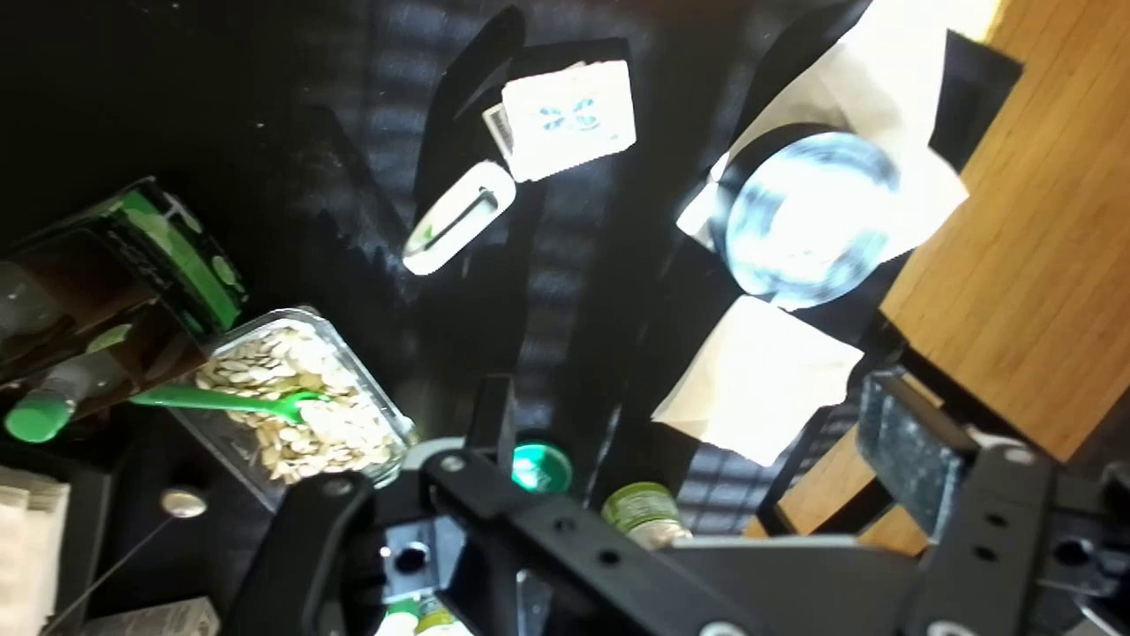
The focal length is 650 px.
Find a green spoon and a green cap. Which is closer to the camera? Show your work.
Green spoon: at (186, 398), depth: about 49.5 cm
Green cap: at (37, 418), depth: about 38.4 cm
Compare the depths: 38.4 < 49.5
Answer: green cap
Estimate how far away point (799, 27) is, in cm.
51.6
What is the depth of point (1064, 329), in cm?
181.8
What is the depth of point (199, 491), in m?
0.607
